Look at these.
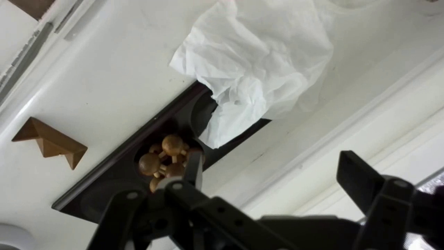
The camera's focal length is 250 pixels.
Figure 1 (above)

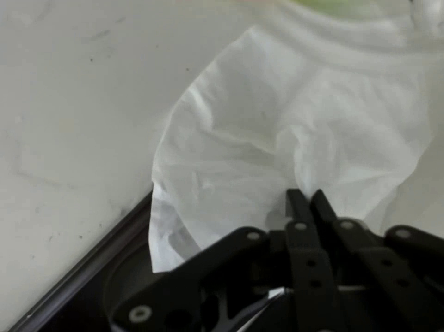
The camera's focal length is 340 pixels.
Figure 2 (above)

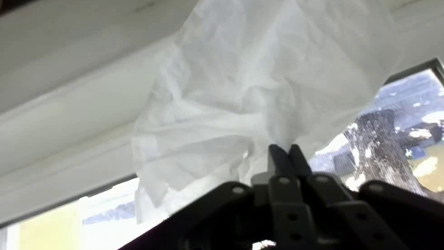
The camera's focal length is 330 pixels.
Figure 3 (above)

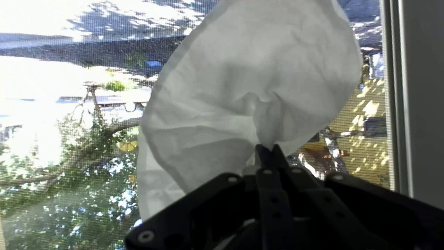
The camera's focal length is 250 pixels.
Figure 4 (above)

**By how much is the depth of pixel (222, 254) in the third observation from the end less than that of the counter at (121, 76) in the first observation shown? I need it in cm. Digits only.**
14.3

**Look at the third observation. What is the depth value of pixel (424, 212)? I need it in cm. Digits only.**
10.5

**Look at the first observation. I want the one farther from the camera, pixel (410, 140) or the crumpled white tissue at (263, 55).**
pixel (410, 140)

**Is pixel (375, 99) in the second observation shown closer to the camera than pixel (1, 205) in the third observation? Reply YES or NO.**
YES

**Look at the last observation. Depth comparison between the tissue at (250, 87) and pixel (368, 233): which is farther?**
tissue at (250, 87)

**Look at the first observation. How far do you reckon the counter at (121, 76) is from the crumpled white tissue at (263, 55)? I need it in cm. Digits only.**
14.5

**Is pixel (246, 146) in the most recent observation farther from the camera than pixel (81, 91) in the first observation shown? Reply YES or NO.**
NO

